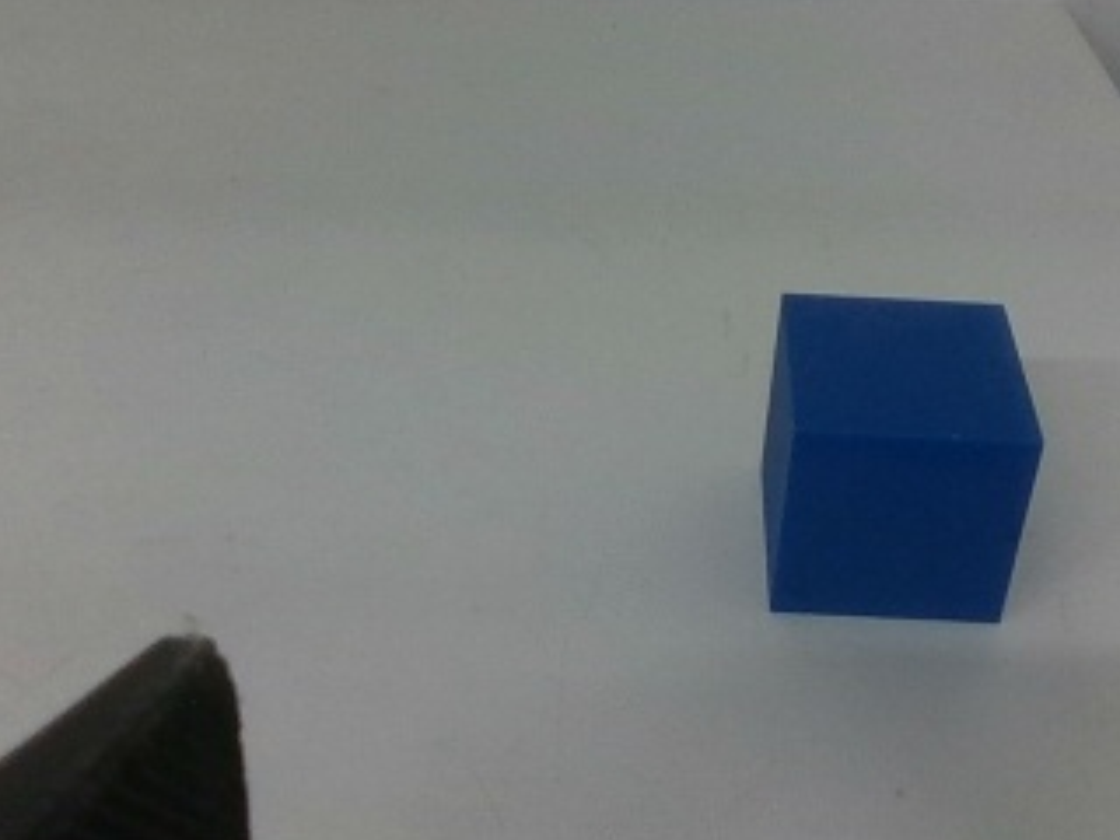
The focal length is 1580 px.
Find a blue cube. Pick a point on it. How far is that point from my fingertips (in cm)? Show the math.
Where the fingertips would meet: pixel (718, 770), depth ≈ 11.9 cm
Blue cube: pixel (904, 425), depth ≈ 30.5 cm
Forward = object depth − fingertip depth = 30.5 − 11.9 = 18.6 cm
Right of the fingertips ≈ 4.7 cm
Down from the fingertips ≈ -1.6 cm
Total distance = √(forward² + right² + down²) = √(18.6² + 4.7² + (-1.6)²) = 19.3 cm
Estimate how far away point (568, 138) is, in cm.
51.0
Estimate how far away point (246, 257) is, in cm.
44.0
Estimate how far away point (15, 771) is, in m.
0.094
